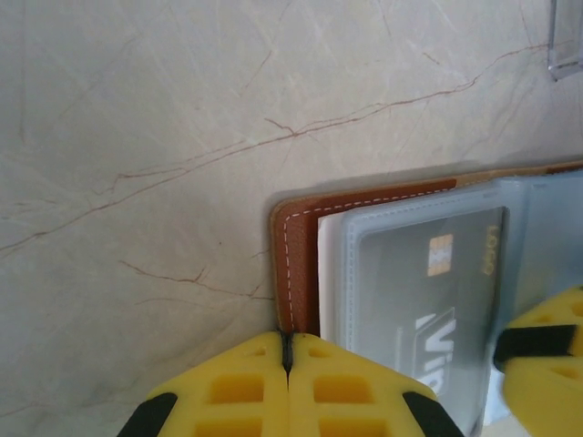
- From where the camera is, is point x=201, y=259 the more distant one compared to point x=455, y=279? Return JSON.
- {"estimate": false}
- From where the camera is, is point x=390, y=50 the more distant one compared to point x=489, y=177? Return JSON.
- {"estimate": false}
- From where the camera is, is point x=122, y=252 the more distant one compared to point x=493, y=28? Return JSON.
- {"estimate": false}
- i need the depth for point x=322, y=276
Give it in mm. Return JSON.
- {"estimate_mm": 85}
